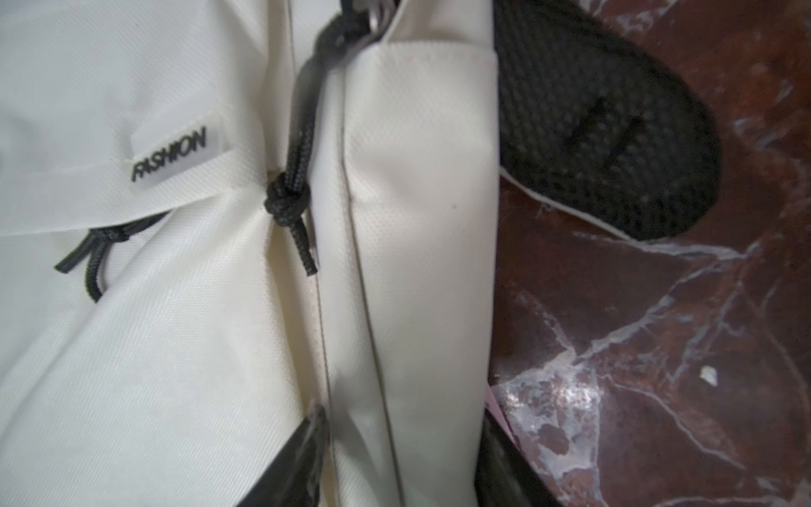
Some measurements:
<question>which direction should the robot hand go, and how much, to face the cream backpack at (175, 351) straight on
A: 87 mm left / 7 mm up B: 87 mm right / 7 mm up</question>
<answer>A</answer>
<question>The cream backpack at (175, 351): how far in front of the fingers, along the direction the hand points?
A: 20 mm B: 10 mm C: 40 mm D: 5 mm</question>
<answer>A</answer>
